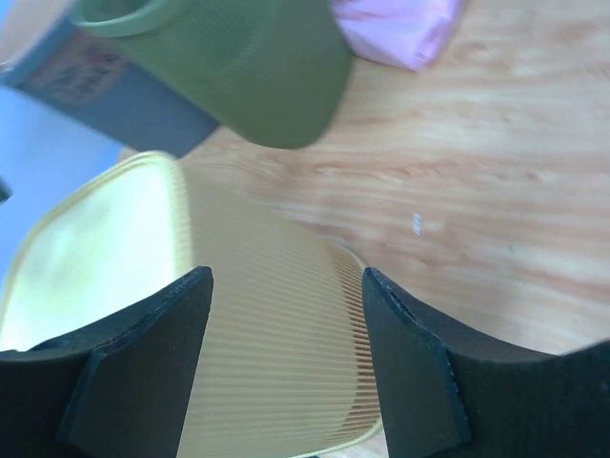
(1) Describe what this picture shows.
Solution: Two black gripper fingers are close to a beige bin with a ribbed part, with other containers and a pink item nearby on a light wood-grain surface.
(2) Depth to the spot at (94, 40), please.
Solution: 20.0 inches.
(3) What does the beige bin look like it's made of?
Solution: plastic
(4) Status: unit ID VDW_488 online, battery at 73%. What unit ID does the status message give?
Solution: VDW_488
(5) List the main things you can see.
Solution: beige bin, green container, blue-grey container, pink item, wooden surface, black gripper fingers
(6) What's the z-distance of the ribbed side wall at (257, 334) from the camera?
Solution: 9.0 inches.
